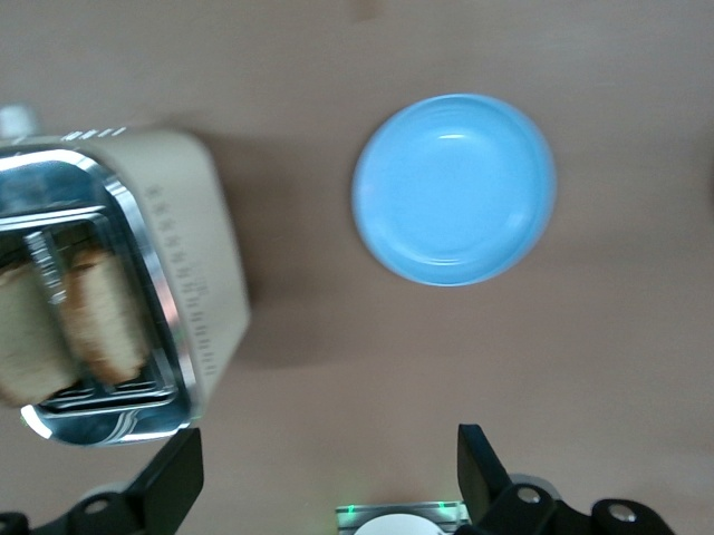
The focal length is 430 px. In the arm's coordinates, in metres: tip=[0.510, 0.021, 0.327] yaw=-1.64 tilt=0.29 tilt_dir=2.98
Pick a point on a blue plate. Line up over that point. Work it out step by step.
Blue plate: pixel (454, 184)
Where the gripper would land: (357, 219)
Error right in the picture ~ 0.103 m
Error up in the picture ~ 0.033 m
Picture right, in the arm's axes = (cos(yaw), sin(yaw)) = (cos(-1.64), sin(-1.64)) = (-0.069, -0.998)
Picture up, in the arm's axes = (-sin(yaw), cos(yaw)) = (0.998, -0.069)
Move = error right * picture right + error up * picture up = 0.103 * (-0.069, -0.998) + 0.033 * (0.998, -0.069) = (0.026, -0.105) m
Goal = tip + move = (0.510, 0.021) + (0.026, -0.105) = (0.536, -0.084) m
Length of the move = sqrt(0.026**2 + (-0.105)**2) = 0.108 m
Lined up to begin with (within 0.02 m)? 0.108 >= 0.02, so no
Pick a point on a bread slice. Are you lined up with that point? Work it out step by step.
Bread slice: pixel (38, 367)
Where the gripper would land: (357, 219)
Error right in the picture ~ -0.237 m
Error up in the picture ~ -0.065 m
Picture right, in the arm's axes = (cos(yaw), sin(yaw)) = (cos(-1.64), sin(-1.64)) = (-0.069, -0.998)
Picture up, in the arm's axes = (-sin(yaw), cos(yaw)) = (0.998, -0.069)
Move = error right * picture right + error up * picture up = -0.237 * (-0.069, -0.998) + (-0.065) * (0.998, -0.069) = (-0.049, 0.241) m
Goal = tip + move = (0.510, 0.021) + (-0.049, 0.241) = (0.461, 0.262) m
Length of the move = sqrt((-0.049)**2 + 0.241**2) = 0.246 m
Lined up (within 0.02 m)? 0.246 >= 0.02, so no
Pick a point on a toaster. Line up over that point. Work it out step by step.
Toaster: pixel (137, 195)
Where the gripper would land: (357, 219)
Error right in the picture ~ -0.149 m
Error up in the picture ~ 0.059 m
Picture right, in the arm's axes = (cos(yaw), sin(yaw)) = (cos(-1.64), sin(-1.64)) = (-0.069, -0.998)
Picture up, in the arm's axes = (-sin(yaw), cos(yaw)) = (0.998, -0.069)
Move = error right * picture right + error up * picture up = -0.149 * (-0.069, -0.998) + 0.059 * (0.998, -0.069) = (0.069, 0.145) m
Goal = tip + move = (0.510, 0.021) + (0.069, 0.145) = (0.579, 0.166) m
Length of the move = sqrt(0.069**2 + 0.145**2) = 0.161 m
Lined up to begin with (within 0.02 m)? 0.161 >= 0.02, so no
